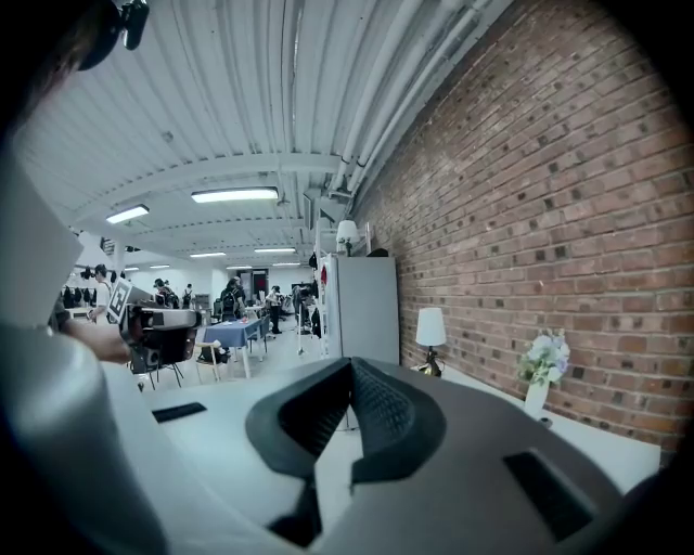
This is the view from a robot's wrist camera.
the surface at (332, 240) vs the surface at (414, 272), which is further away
surface at (332, 240)
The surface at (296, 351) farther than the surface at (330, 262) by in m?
1.88
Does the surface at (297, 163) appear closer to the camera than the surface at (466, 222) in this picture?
no
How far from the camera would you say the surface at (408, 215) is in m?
1.23
